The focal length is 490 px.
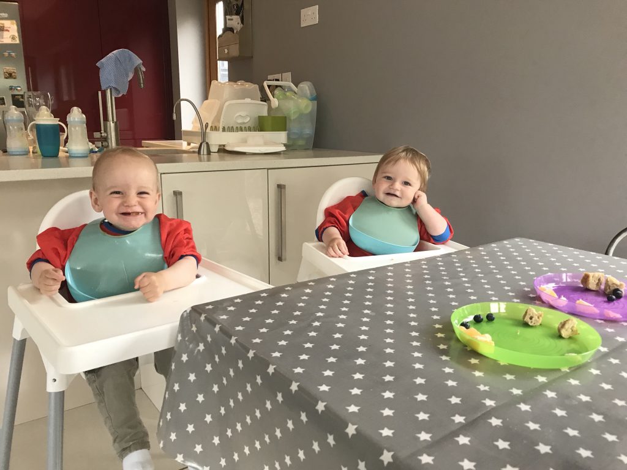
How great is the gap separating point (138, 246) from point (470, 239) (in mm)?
1318

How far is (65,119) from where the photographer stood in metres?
4.25

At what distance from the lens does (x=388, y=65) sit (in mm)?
2256

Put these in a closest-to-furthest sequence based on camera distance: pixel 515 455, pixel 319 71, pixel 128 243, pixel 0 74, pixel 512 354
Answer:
pixel 515 455 → pixel 512 354 → pixel 128 243 → pixel 319 71 → pixel 0 74

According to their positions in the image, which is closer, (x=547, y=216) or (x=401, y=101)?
(x=547, y=216)

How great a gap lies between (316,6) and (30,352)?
6.88ft

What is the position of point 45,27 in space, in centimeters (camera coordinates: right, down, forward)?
(-214, -165, 393)

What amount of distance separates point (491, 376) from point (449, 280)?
363 mm

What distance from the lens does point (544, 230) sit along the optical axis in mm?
1718

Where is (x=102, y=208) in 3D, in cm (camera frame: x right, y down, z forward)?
(-50, -6, 118)

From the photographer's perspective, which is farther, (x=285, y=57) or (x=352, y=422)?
(x=285, y=57)

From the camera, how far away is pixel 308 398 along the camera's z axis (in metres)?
0.53

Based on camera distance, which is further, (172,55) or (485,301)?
(172,55)

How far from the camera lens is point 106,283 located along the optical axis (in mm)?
1140

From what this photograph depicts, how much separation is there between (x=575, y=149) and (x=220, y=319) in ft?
4.52

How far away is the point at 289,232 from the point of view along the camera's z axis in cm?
217

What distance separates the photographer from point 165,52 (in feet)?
14.7

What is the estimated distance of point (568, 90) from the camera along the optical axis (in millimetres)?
1593

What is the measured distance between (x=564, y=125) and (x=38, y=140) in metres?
1.86

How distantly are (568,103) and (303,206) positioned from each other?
3.54 ft

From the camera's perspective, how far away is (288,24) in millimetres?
2824

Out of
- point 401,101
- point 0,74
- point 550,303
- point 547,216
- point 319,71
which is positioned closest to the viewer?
point 550,303

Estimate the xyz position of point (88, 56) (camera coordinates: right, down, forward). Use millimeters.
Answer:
(-1891, -1500, 4152)
